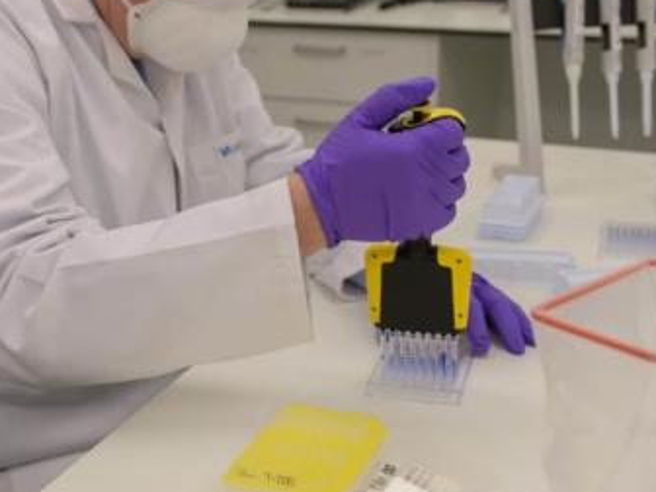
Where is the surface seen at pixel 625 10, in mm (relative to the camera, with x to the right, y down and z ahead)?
(438, -345, 1827)

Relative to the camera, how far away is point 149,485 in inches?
40.0

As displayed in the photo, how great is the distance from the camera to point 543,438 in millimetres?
1100

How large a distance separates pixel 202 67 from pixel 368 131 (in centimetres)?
29

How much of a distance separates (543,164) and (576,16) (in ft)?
0.82

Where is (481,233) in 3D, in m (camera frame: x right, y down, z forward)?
(0.21, -0.02, 1.64)

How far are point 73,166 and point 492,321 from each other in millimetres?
490

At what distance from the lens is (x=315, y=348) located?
4.23ft

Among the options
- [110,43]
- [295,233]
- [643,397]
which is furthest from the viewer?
[110,43]

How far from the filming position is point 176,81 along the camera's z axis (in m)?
1.48

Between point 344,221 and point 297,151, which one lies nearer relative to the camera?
point 344,221

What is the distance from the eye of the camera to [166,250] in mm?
1108

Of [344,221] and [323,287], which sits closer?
[344,221]

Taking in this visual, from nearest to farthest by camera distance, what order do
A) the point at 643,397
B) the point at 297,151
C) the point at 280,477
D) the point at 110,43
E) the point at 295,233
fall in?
the point at 643,397 → the point at 280,477 → the point at 295,233 → the point at 110,43 → the point at 297,151

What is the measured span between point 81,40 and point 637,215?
83 centimetres

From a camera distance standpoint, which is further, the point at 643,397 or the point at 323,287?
the point at 323,287

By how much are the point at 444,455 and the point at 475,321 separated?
24 cm

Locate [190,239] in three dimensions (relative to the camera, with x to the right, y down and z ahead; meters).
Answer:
(-0.13, -0.01, 1.12)

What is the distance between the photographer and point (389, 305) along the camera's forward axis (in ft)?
3.87

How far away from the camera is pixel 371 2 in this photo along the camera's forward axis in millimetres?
3312

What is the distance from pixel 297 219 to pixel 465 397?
0.79 ft

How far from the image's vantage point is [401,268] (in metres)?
1.16

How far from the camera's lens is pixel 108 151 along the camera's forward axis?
1.35 metres
